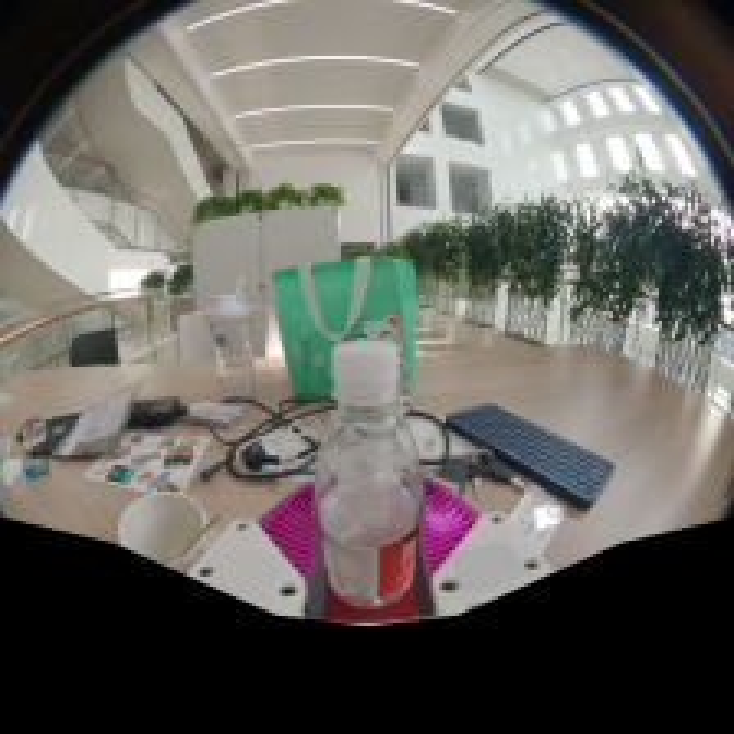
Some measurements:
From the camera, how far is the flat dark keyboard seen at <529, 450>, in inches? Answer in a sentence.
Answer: Measured from the camera, the flat dark keyboard seen at <529, 450> is 12.8 inches away.
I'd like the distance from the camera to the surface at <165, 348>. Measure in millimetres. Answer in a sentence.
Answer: The distance between the lens and the surface at <165, 348> is 2879 millimetres.
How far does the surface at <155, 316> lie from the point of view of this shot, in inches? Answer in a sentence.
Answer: From where the picture was taken, the surface at <155, 316> is about 104.3 inches away.
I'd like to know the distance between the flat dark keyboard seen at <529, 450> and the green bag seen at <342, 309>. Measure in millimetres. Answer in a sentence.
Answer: A string stretched from the flat dark keyboard seen at <529, 450> to the green bag seen at <342, 309> would measure 370 millimetres.
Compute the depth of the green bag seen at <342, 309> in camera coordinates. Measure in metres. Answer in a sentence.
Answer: The z-distance from the camera to the green bag seen at <342, 309> is 0.488 metres.
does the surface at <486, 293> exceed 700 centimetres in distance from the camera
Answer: No
